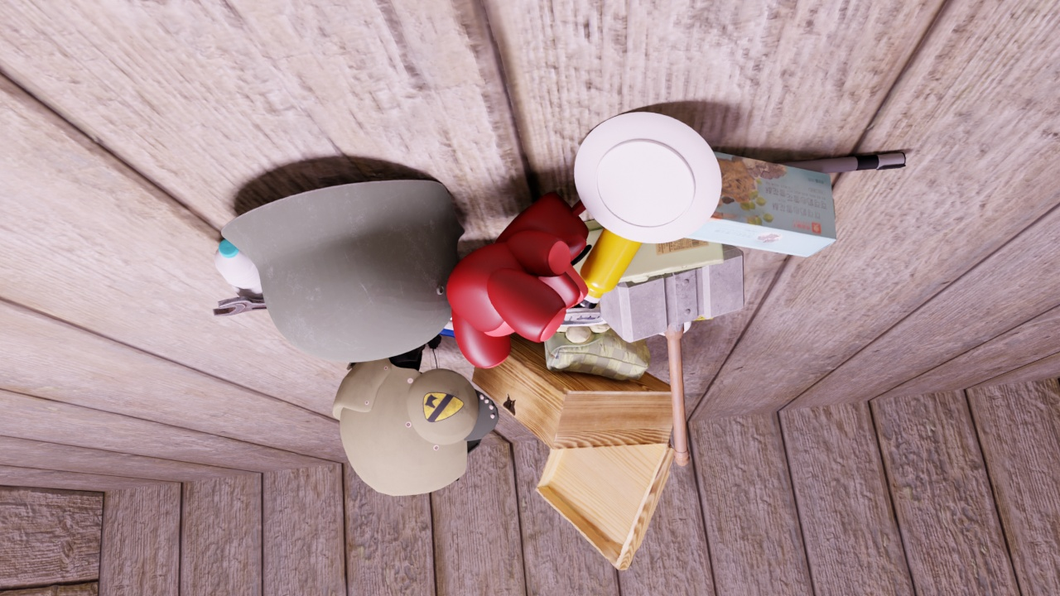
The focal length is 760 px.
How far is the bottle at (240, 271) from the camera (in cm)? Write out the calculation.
Edges: (217, 251), (262, 291)
Real span across the view: about 6.8 cm
Apparent span = sqrt((262 - 217)^2 + (291 - 251)^2) = 60 px
Depth = focal length * real span / apparent span = 760 * 6.8 / 60 = 86.1 cm
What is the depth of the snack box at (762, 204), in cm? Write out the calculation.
Edges: (712, 215), (836, 238)
Real span across the view: about 12.6 cm
Apparent span = sqrt((836 - 712)^2 + (238 - 215)^2) = 126 px
Depth = focal length * real span / apparent span = 760 * 12.6 / 126 = 76.0 cm
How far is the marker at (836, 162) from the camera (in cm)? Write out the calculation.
Edges: (787, 165), (905, 154)
Real span across the view: about 12.4 cm
Apparent span = sqrt((905 - 787)^2 + (165 - 154)^2) = 119 px
Depth = focal length * real span / apparent span = 760 * 12.4 / 119 = 79.2 cm
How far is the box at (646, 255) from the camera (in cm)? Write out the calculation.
Edges: (587, 238), (722, 262)
Real span across the view: about 15.9 cm
Apparent span = sqrt((722 - 587)^2 + (262 - 238)^2) = 137 px
Depth = focal length * real span / apparent span = 760 * 15.9 / 137 = 88.2 cm
